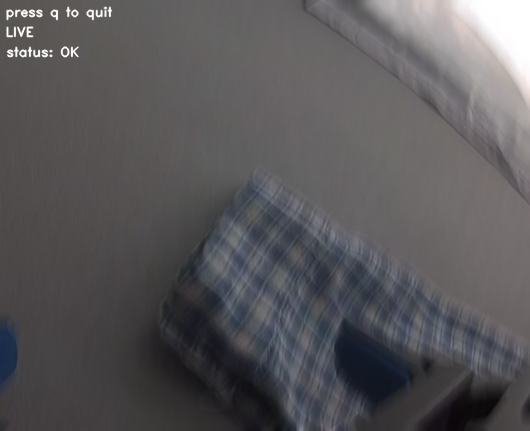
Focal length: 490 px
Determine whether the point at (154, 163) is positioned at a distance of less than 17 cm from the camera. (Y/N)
N
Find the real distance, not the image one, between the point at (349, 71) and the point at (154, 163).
I'd say 17.5 cm.
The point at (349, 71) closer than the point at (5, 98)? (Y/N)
N
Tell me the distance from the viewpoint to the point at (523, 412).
The camera is 7.4 cm from the point at (523, 412).
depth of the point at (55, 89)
Close to 22.7 cm.
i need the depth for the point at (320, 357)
Estimated at 21.3 cm.
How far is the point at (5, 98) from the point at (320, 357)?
Approximately 19.6 cm.
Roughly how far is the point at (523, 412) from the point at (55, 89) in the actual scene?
Around 23.9 cm, point to point.
